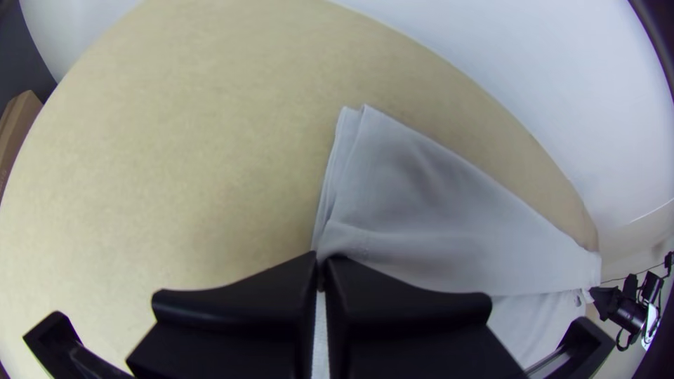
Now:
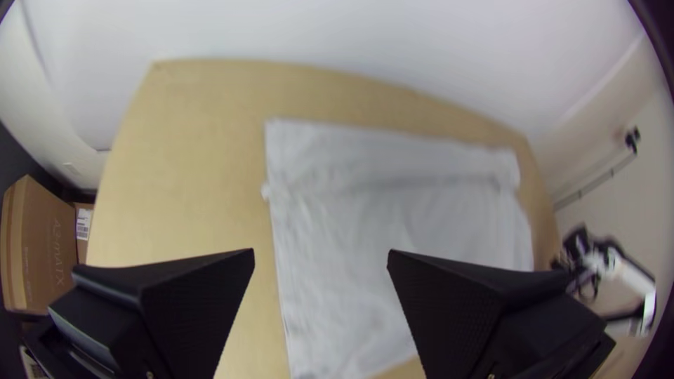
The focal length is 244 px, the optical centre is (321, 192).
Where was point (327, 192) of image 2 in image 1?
hidden
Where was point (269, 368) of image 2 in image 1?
out of view
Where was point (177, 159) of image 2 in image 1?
[123, 136]
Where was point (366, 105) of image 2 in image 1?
[500, 142]
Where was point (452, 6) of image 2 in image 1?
out of view
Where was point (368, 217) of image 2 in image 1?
hidden
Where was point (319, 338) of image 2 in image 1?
out of view
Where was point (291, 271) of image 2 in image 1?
out of view
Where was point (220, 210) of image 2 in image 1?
hidden
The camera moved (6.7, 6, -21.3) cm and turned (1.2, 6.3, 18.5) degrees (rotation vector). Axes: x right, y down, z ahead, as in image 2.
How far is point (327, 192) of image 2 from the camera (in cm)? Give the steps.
Same point in image 1: hidden, so can't triangulate
Depth by eye ~ 35.9 cm
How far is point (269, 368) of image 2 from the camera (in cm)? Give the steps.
Same point in image 1: out of view, so can't triangulate
Depth by eye ~ 23.8 cm
